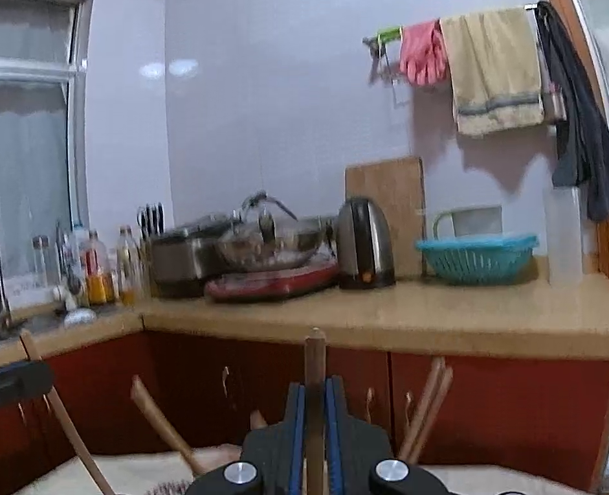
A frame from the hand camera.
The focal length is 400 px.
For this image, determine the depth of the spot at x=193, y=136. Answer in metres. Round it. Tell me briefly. 1.7m from the camera.
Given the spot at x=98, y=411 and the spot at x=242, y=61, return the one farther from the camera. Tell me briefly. the spot at x=242, y=61
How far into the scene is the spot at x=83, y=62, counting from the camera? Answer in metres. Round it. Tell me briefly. It's 1.5m away.
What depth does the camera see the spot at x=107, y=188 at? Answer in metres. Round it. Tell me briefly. 1.5m.
